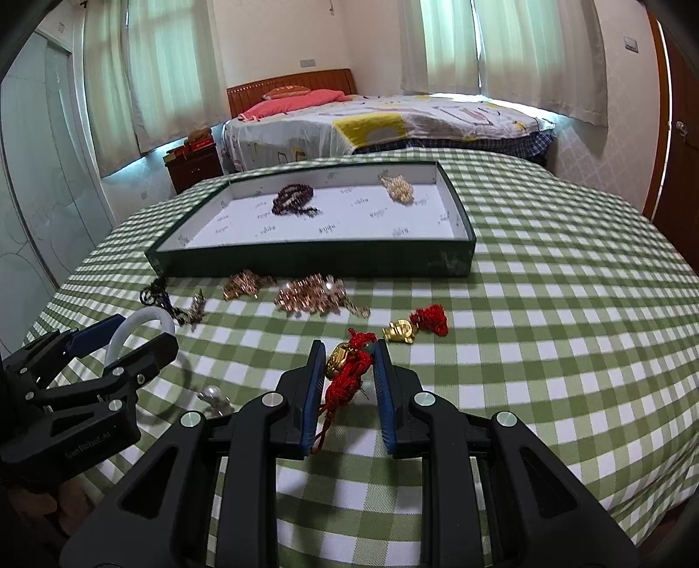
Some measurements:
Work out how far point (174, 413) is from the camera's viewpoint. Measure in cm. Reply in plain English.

The estimated depth of point (174, 413) from the camera is 13.3 cm.

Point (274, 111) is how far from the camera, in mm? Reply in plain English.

Relative to the camera, point (274, 111) sits at a depth of 1767 mm.

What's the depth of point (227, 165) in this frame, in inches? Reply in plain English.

Looking through the camera, point (227, 165) is about 84.7 in away.

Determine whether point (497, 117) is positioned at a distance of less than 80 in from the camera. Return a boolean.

True

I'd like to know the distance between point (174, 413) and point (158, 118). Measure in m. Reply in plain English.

Point (174, 413) and point (158, 118) sit about 2.603 m from each other.

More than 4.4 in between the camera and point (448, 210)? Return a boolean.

True

